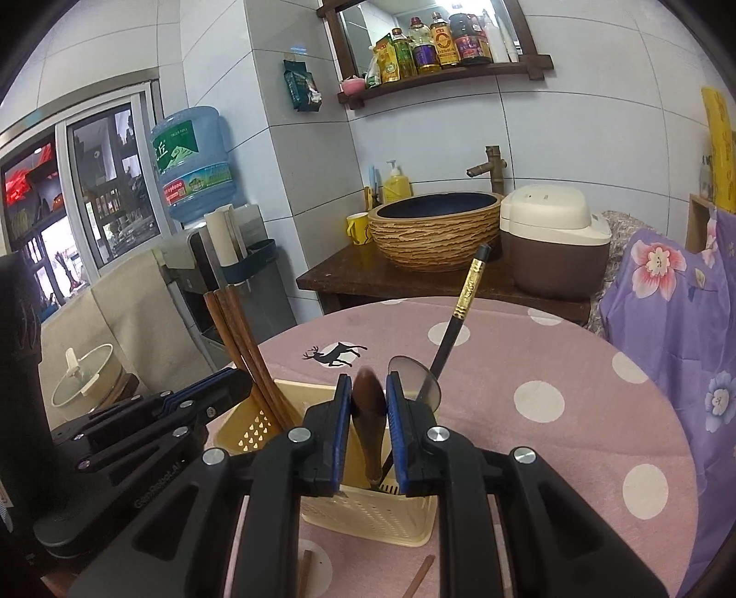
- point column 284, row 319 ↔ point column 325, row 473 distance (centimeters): 103.4
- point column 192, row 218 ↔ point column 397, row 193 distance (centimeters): 71.4
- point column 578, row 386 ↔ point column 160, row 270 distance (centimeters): 126.2
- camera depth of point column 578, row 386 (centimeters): 28.7
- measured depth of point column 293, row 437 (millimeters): 74
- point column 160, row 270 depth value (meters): 0.872
